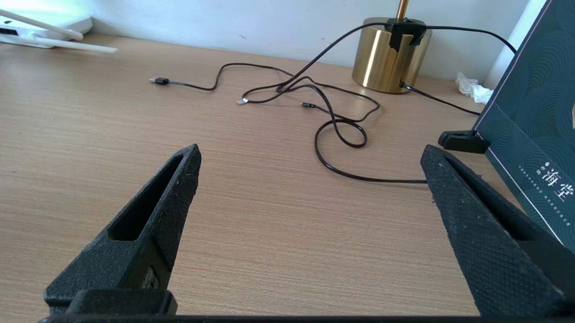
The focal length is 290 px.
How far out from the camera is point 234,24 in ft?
1.900

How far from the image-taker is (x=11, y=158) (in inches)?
11.97

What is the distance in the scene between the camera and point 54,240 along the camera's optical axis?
234mm

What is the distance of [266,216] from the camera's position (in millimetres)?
279

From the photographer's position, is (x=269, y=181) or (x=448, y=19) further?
(x=448, y=19)

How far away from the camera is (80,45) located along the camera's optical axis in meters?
0.495

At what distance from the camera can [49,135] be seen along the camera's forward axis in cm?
34.0

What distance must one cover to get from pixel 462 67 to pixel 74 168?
2.262 ft

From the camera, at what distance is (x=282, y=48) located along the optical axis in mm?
602

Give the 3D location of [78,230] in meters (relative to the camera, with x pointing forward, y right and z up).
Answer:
(0.244, -0.186, -0.058)

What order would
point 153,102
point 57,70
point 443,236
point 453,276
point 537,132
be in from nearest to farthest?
point 453,276, point 443,236, point 537,132, point 153,102, point 57,70

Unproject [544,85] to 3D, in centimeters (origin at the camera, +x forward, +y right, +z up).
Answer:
(31.7, 28.3, 8.8)

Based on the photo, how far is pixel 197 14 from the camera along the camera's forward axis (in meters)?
0.572

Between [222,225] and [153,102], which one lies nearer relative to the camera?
[222,225]

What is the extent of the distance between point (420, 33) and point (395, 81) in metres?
0.084

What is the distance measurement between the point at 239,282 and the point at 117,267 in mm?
176

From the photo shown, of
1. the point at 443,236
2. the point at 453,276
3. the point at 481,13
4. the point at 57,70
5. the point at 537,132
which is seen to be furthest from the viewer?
the point at 481,13

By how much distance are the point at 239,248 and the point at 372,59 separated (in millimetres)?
402

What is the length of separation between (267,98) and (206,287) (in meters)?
0.319

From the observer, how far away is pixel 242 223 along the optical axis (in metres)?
0.269

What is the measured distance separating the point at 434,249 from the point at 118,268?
0.275m

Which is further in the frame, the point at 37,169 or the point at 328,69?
the point at 328,69

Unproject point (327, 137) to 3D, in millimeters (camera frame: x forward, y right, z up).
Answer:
(395, 49, 37)
